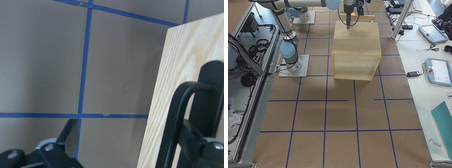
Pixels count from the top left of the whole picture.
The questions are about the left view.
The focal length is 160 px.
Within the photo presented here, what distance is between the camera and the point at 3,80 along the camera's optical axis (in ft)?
1.021

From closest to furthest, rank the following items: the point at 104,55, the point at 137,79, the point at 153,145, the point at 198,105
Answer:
the point at 198,105
the point at 153,145
the point at 104,55
the point at 137,79

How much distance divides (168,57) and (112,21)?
0.497ft

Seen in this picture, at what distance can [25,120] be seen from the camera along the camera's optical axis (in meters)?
0.334

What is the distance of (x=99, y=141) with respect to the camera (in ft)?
1.274

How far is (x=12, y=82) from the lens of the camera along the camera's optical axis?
316 millimetres

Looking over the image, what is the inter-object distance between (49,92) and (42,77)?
0.107ft

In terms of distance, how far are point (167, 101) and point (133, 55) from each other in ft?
0.514

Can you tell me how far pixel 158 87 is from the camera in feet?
0.976

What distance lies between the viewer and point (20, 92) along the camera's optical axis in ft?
1.061

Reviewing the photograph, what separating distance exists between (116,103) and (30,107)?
18.4cm

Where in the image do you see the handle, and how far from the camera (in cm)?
[175, 115], 13.5 cm

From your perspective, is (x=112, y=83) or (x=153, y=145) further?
(x=112, y=83)

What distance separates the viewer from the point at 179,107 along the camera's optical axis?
0.436 feet

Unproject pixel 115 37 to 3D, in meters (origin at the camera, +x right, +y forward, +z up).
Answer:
(0.001, 0.362, 0.101)

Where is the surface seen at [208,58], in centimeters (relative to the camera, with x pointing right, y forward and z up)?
(11.7, 20.5, 3.1)

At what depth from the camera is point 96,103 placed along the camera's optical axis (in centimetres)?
37.2

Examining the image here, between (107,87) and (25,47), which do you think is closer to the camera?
(25,47)
